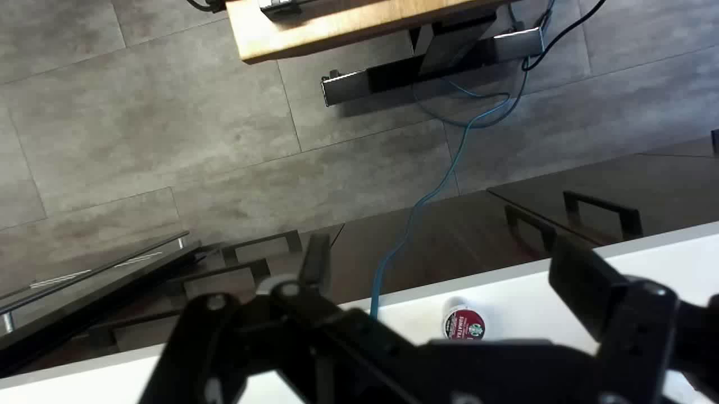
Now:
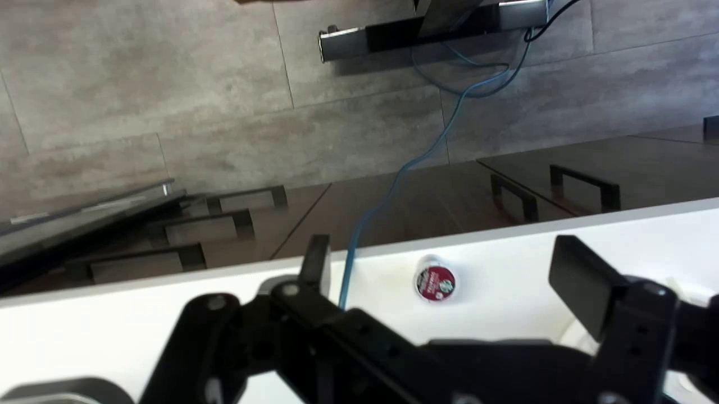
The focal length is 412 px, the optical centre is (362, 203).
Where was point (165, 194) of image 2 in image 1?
[181, 247]
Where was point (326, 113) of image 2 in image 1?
[333, 154]
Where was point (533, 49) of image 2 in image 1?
[532, 76]
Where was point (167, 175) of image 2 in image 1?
[181, 228]
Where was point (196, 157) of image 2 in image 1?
[209, 207]
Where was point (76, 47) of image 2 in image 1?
[89, 111]
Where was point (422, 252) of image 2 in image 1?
[446, 294]
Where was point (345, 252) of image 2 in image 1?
[368, 300]
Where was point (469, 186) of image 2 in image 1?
[484, 218]
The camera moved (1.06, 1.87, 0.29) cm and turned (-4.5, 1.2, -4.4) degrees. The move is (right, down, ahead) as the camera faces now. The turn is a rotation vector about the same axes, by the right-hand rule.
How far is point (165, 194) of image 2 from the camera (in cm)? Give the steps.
In image 1: (181, 247)
Lens distortion: small
Without the rotation = (181, 247) rotated by (4.5, -1.2, 4.4) degrees = (170, 200)
Disparity in y = 200 - 194 = 6 px, too small to triangulate
Depth ≈ 121.7 cm
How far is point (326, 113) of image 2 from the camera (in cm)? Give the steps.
In image 1: (333, 154)
Lens distortion: small
Without the rotation = (333, 154) rotated by (4.5, -1.2, 4.4) degrees = (329, 118)
Disparity in y = 118 - 113 = 5 px, too small to triangulate
Depth ≈ 132.5 cm
